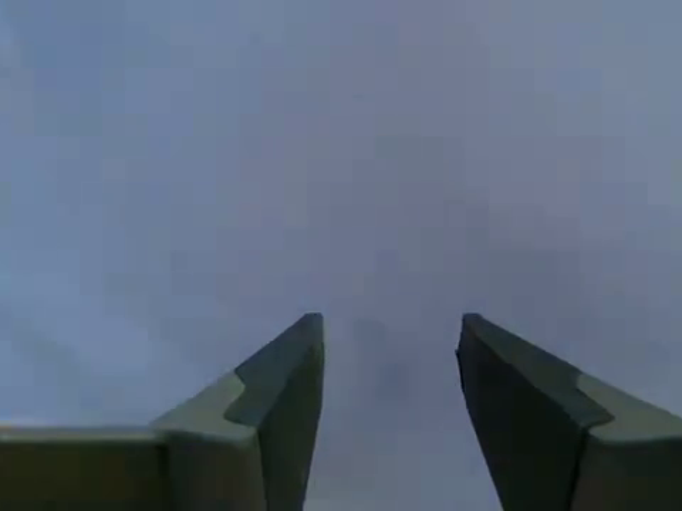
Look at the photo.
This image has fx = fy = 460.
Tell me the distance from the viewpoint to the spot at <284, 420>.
6.5 cm

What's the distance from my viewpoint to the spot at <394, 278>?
13.8 cm

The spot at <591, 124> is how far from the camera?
12.3 cm

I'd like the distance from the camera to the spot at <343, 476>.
14.8 cm

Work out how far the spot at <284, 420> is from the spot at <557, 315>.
9.5 cm

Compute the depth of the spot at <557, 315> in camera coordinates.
12.9 cm

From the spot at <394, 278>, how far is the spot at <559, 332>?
5.0 cm

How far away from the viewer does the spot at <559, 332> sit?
13.0 cm

